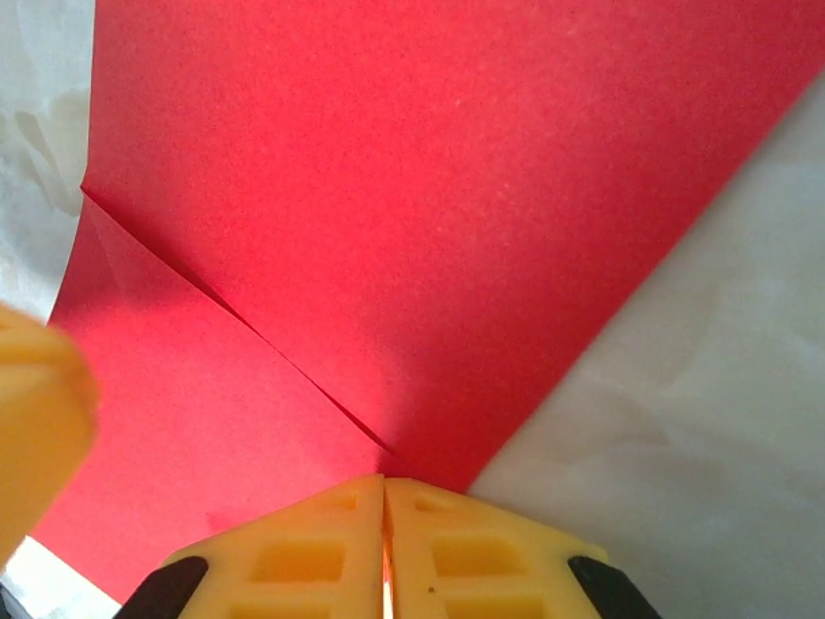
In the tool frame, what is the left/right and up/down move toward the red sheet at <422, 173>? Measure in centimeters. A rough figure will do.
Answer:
That's 0 cm right and 6 cm up.
